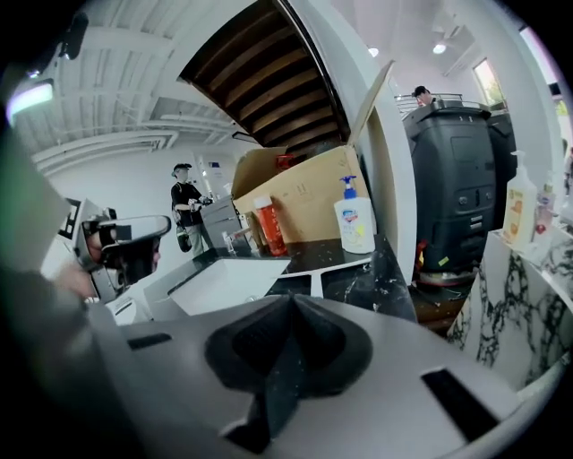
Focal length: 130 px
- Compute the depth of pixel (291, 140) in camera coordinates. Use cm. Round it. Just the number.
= 204
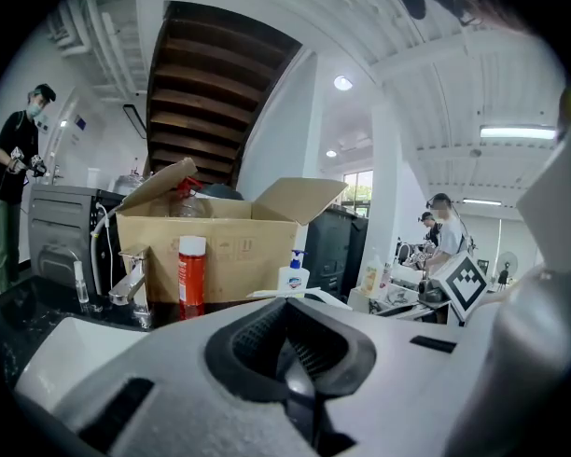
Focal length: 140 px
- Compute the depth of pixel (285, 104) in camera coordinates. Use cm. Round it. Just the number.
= 110
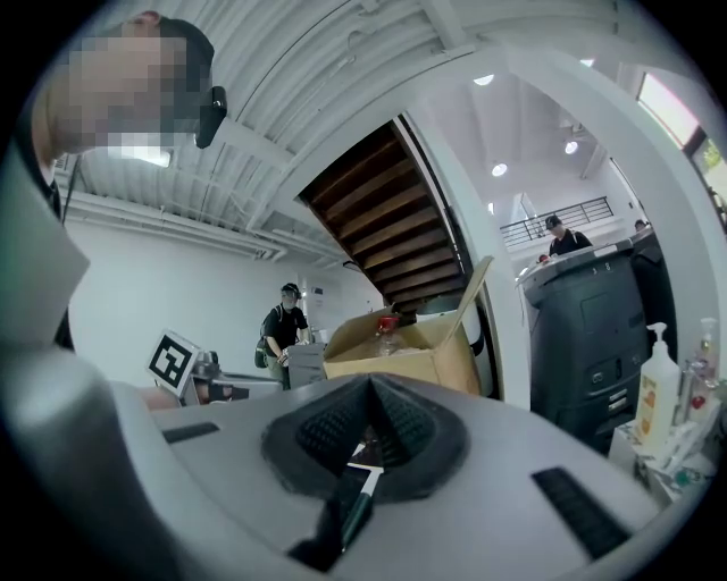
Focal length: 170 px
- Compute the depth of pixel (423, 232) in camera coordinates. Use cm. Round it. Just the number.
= 192
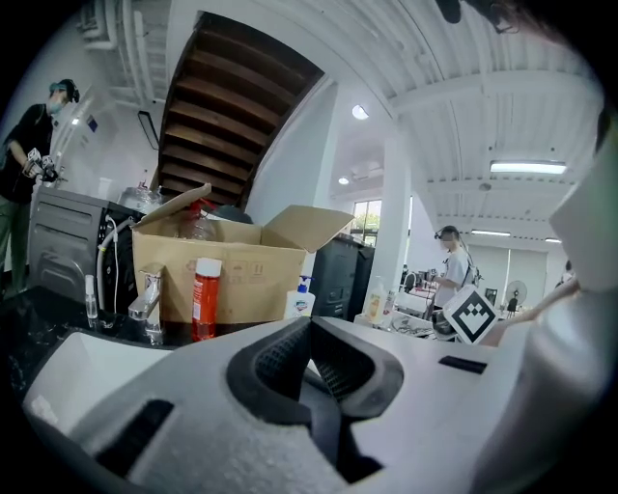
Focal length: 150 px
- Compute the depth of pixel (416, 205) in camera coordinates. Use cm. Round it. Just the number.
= 478
